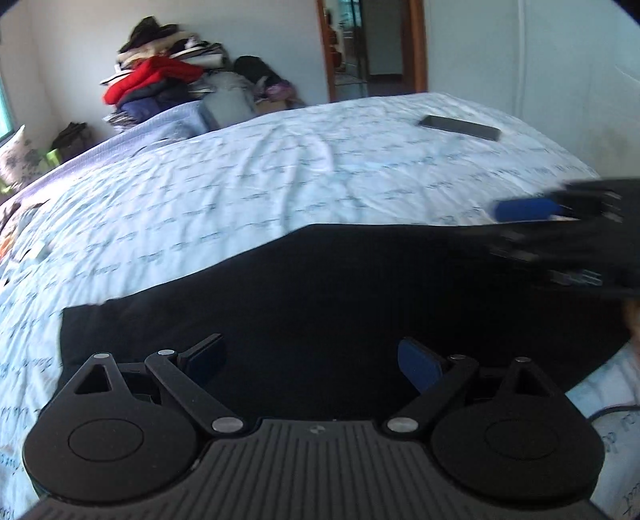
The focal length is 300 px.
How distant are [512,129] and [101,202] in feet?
2.715

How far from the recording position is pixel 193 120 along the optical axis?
37.20 inches

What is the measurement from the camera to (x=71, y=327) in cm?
21.9

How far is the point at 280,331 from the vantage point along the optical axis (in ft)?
0.678

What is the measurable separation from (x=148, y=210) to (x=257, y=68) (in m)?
2.099

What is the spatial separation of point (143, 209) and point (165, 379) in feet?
1.378

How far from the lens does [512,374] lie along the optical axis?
7.7cm

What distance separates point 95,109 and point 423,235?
9.986ft

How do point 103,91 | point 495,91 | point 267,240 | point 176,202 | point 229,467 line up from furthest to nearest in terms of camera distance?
point 103,91 > point 495,91 > point 176,202 > point 267,240 > point 229,467

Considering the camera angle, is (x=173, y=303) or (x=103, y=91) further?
(x=103, y=91)

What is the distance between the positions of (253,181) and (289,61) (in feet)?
7.465

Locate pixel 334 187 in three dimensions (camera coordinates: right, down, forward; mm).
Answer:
(22, -98, 356)

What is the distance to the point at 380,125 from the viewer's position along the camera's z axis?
1.664 ft

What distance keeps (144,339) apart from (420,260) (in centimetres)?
23.7

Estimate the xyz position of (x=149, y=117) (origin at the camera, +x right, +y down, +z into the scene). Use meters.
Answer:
(-1.017, -0.913, 1.437)

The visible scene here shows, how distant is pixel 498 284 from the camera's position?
0.648 feet

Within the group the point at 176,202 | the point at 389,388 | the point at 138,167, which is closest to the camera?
the point at 389,388

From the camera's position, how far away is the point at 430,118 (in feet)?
1.680

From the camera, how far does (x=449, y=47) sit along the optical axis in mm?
998

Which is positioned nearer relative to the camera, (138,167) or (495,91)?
(138,167)

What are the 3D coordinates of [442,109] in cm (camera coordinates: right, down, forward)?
(27.9, -34.8, 55.0)

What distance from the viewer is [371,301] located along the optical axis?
214 mm

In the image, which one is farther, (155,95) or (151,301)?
(155,95)
